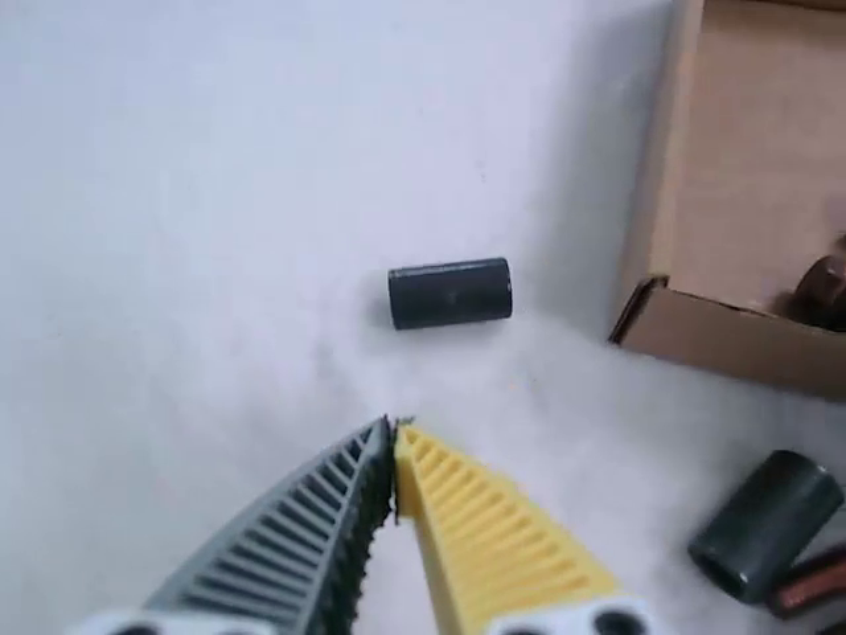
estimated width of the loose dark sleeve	0.7 in.
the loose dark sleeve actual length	1.4 in.
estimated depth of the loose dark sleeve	6.8 in.
